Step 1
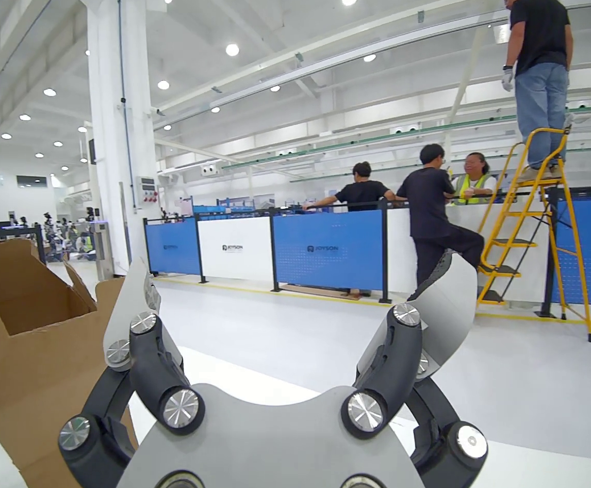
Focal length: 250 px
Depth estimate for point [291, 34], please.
It's about 399 centimetres away.
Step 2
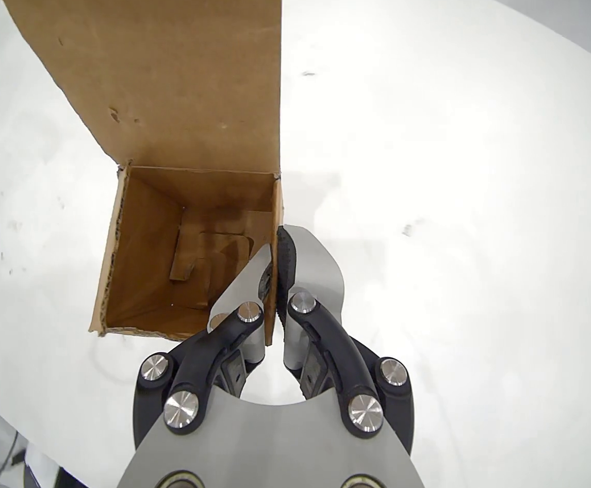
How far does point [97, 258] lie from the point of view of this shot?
22 centimetres, roughly.
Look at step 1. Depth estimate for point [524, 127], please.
Approximately 196 centimetres.
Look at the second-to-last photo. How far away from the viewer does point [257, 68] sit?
Its depth is about 424 centimetres.
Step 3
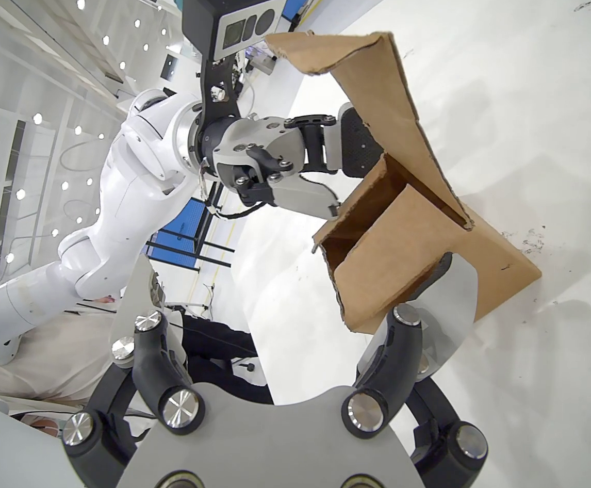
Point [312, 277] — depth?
34 centimetres from the camera.
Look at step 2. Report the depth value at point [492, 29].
21 centimetres.
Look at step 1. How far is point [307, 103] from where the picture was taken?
It's about 580 centimetres away.
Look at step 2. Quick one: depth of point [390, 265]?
I'd estimate 21 centimetres.
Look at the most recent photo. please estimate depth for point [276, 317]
Estimated at 40 centimetres.
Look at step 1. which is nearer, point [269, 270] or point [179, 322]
point [179, 322]
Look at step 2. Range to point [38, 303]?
Looks like 22 centimetres.
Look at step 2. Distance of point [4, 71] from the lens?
23 centimetres.
